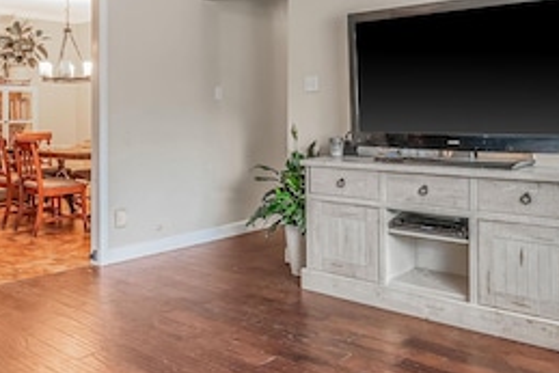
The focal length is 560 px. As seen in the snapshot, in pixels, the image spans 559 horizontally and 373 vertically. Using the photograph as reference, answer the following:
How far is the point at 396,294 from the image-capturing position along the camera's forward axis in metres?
3.39

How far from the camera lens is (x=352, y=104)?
3.70 meters

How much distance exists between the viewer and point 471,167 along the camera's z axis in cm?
314

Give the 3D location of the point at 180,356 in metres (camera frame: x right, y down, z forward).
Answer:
(-0.49, 0.79, 2.72)

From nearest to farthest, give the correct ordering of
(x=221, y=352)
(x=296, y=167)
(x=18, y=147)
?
(x=221, y=352)
(x=296, y=167)
(x=18, y=147)

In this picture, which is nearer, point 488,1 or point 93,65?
point 488,1

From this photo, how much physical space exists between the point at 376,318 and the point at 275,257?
1.44 m

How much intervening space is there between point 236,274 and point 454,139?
69.8 inches

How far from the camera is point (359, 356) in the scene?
2.78 m

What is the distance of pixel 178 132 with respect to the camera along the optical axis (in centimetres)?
475

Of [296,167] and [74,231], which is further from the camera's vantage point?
[74,231]

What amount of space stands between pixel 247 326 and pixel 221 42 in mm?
2872

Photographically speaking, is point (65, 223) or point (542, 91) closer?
point (542, 91)

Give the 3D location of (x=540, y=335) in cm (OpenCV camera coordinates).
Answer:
(124, 70, 295)

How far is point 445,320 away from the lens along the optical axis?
10.6 ft

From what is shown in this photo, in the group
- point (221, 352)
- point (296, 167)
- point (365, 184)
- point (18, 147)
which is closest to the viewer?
point (221, 352)

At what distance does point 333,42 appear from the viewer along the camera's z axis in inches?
158

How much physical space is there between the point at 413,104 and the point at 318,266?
3.90ft

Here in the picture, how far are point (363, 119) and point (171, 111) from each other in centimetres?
179

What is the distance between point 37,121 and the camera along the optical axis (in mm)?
7519

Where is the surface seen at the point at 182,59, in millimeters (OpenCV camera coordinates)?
(-863, -1124, 4714)

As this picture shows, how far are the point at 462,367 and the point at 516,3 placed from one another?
1898 millimetres

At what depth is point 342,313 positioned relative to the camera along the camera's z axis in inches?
132
